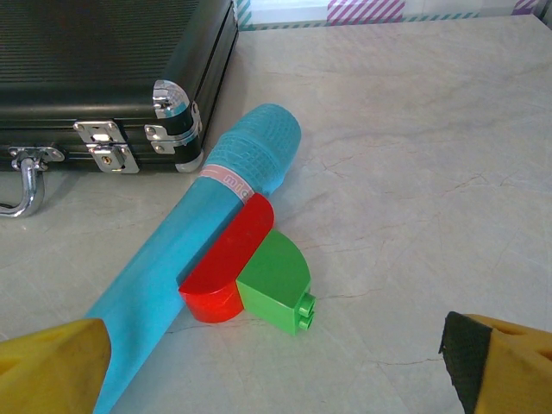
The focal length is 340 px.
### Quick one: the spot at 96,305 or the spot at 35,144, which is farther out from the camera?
spot at 35,144

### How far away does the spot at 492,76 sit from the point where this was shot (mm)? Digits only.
290

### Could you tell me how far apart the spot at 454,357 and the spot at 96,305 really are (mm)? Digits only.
136

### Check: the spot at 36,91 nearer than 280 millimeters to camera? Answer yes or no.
yes

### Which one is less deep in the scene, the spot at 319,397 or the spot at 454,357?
spot at 454,357

